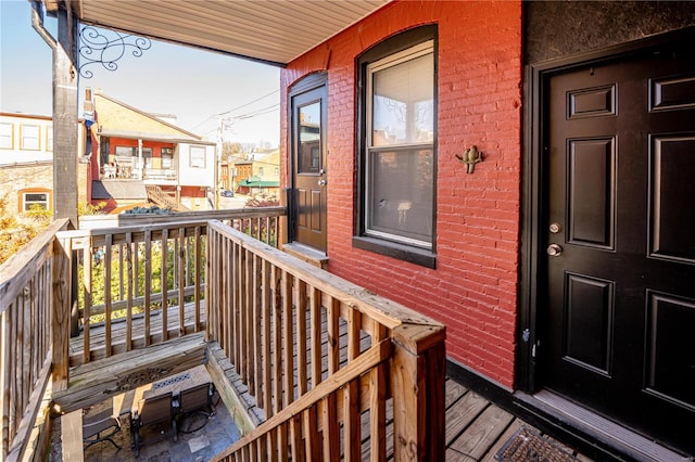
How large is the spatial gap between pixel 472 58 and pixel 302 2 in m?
1.61

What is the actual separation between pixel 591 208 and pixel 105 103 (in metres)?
25.0

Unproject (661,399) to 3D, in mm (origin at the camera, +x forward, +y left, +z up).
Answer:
(1686, -1529, -821)

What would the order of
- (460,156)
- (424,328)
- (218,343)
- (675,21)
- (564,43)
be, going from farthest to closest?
(218,343) > (460,156) > (564,43) > (675,21) > (424,328)

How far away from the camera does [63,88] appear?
296cm

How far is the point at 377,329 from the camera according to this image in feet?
3.50

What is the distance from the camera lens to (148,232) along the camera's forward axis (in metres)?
2.82

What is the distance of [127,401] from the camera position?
7660 millimetres

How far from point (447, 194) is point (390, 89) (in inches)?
50.0

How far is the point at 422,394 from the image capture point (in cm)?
92

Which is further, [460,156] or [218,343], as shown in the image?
[218,343]

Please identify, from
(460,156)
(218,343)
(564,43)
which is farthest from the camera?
(218,343)

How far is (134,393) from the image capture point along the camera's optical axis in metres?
7.80

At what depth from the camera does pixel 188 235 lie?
3.09 meters

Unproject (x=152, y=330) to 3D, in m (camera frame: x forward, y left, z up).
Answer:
(3.23, 1.82, -0.93)

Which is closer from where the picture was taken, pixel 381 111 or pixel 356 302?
pixel 356 302

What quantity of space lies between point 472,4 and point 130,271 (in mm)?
3387

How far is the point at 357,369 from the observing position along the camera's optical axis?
1074 millimetres

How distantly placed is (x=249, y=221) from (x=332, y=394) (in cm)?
350

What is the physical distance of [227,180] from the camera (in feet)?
122

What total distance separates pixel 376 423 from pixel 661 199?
1702 millimetres

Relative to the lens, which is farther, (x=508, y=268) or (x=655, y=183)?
(x=508, y=268)

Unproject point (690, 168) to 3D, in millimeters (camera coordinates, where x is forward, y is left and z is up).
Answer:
(1563, -1546, 282)
